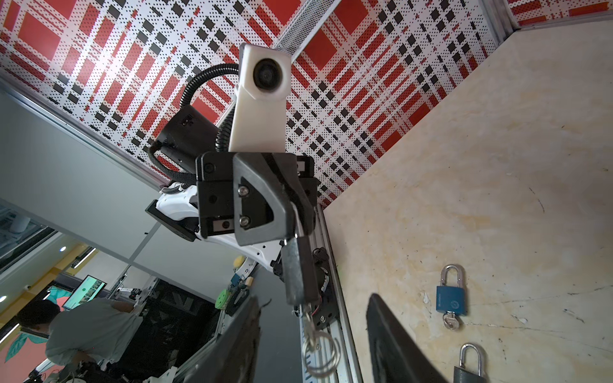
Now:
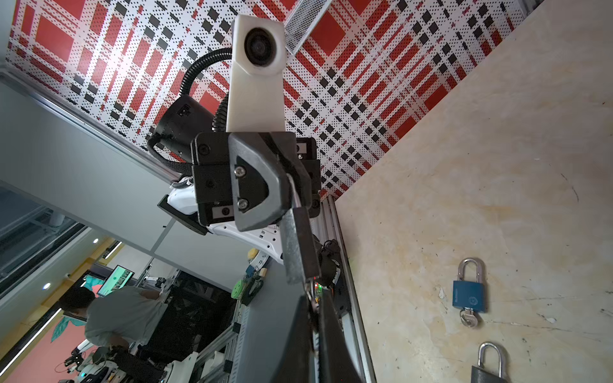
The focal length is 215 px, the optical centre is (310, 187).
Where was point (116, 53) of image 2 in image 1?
[105, 55]
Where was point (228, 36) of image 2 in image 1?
[223, 46]
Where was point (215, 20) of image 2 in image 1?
[210, 29]
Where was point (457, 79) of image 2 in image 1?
[439, 98]
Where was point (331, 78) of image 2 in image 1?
[322, 91]
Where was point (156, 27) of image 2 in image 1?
[150, 32]
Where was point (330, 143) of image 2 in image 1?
[320, 153]
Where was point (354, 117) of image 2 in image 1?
[344, 129]
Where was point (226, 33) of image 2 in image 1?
[221, 42]
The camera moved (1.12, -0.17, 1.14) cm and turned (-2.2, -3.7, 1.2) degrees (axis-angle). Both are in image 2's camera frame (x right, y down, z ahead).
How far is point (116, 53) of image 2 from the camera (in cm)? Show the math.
Same point in image 1: (105, 55)
Lens distortion: small, but non-square pixels can throw off triangulation
Depth by eye ≈ 56.7 cm
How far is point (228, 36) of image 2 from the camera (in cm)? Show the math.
Same point in image 1: (223, 46)
Lens distortion: small, but non-square pixels can throw off triangulation
Depth by eye ≈ 56.5 cm
